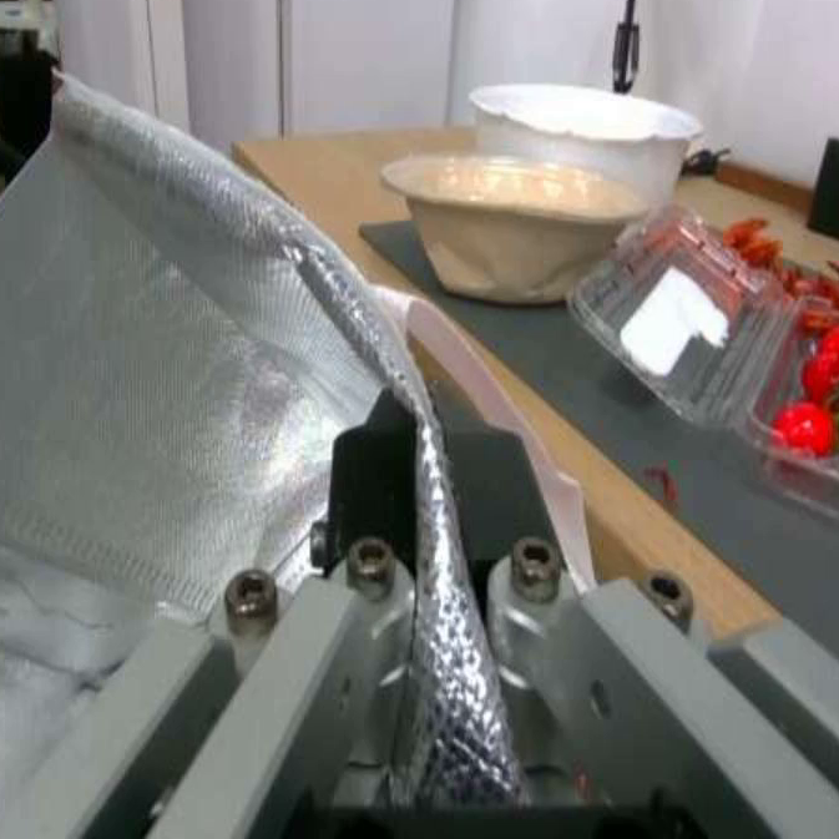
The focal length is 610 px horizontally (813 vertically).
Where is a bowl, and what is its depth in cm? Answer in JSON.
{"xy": [511, 230], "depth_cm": 41.8}
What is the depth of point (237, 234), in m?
0.14
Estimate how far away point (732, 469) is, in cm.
29.7
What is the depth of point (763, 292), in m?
0.40
